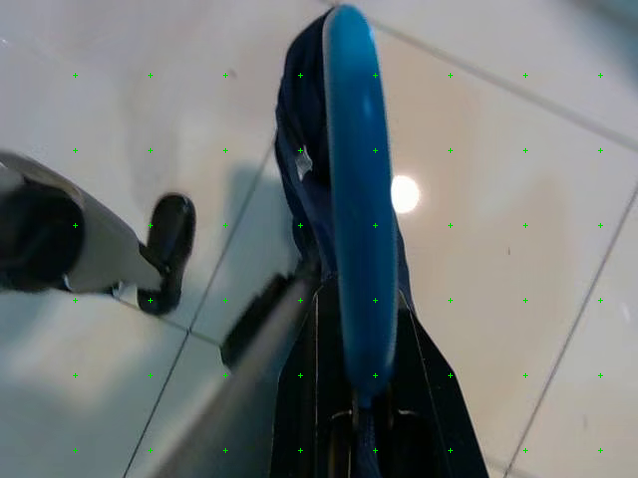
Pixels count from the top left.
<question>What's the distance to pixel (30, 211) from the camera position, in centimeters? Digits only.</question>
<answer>30.1</answer>
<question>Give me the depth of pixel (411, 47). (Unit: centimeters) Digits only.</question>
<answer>63.1</answer>
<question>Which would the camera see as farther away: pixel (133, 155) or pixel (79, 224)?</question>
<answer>pixel (133, 155)</answer>
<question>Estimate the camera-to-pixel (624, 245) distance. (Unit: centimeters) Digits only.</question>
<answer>64.9</answer>
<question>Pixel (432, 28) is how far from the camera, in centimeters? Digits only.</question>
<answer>63.0</answer>
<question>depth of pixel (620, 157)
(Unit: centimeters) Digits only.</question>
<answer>64.2</answer>
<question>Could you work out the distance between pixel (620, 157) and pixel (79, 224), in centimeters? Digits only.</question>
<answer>76.4</answer>
